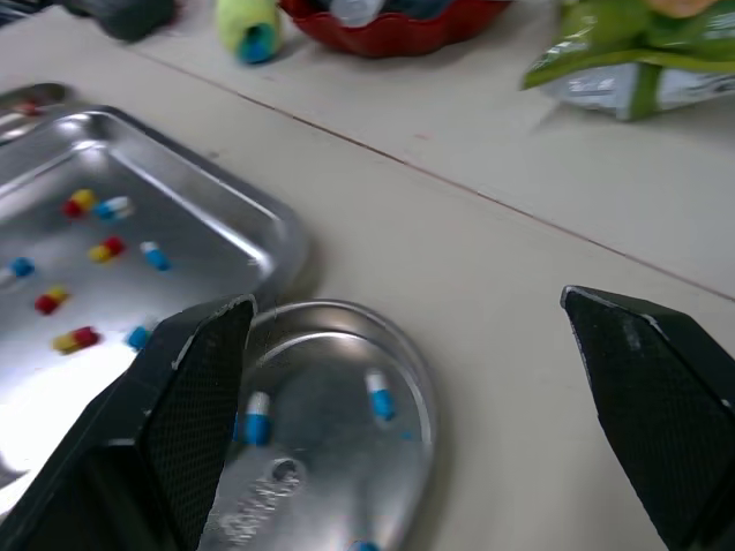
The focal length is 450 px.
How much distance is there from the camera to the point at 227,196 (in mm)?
283

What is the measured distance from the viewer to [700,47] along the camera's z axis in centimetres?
23.8

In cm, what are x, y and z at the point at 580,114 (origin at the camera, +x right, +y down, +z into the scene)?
(14.9, -11.2, 31.1)

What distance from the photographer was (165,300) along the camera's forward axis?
254 millimetres

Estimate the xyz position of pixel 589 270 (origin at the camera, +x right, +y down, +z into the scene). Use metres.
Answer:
(0.110, -0.003, 0.223)

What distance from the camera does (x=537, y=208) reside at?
0.26m

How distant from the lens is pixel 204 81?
0.43 metres

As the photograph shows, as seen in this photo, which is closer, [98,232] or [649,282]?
[649,282]

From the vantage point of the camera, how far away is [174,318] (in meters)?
0.08

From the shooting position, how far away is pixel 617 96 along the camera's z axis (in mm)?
283

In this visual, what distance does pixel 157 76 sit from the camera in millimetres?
454

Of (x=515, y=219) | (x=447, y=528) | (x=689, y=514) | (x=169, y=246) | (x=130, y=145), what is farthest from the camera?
(x=130, y=145)

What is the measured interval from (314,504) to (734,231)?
0.795 ft

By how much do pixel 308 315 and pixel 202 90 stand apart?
12.04 inches

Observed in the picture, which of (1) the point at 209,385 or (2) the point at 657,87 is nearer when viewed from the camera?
(1) the point at 209,385

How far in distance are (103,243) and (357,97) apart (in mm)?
221

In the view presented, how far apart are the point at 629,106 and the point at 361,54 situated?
0.755ft

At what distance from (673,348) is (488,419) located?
0.395ft

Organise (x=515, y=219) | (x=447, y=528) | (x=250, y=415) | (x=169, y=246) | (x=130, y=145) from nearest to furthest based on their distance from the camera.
(x=447, y=528)
(x=250, y=415)
(x=515, y=219)
(x=169, y=246)
(x=130, y=145)

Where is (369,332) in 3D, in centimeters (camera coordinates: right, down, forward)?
(0.1, 2.6, 20.5)

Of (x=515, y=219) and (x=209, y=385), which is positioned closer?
(x=209, y=385)

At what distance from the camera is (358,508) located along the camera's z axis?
16.8cm

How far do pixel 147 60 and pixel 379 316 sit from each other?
45.5 centimetres
